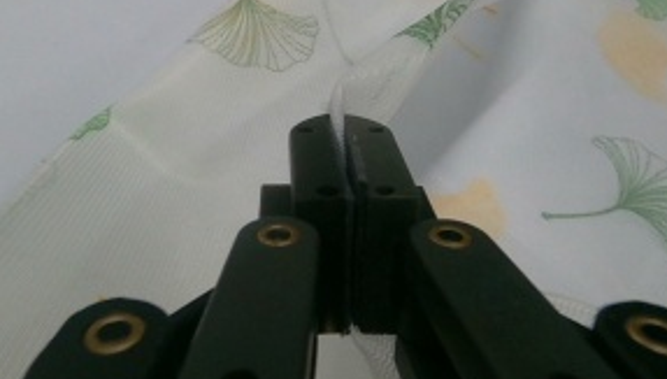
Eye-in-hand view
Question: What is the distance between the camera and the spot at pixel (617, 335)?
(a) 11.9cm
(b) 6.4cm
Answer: (b) 6.4cm

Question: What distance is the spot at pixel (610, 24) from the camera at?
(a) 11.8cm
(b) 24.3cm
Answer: (b) 24.3cm

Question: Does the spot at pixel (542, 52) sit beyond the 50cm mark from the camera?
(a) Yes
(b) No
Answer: (b) No

